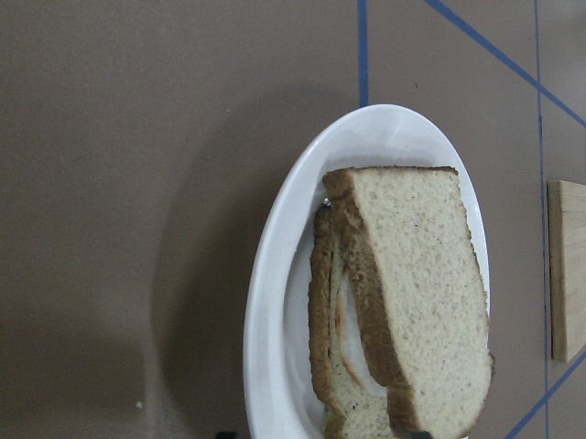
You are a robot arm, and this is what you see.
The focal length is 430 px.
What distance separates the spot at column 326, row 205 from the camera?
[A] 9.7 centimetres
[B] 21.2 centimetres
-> B
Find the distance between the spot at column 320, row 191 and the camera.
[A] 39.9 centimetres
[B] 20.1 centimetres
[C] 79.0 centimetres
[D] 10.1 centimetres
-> B
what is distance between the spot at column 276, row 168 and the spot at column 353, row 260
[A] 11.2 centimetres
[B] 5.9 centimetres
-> B
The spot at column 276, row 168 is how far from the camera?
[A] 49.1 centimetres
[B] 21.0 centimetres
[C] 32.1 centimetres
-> B
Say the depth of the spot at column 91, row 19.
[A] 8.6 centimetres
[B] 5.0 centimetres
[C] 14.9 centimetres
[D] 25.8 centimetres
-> C
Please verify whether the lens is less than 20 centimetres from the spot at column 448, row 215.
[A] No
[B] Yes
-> A
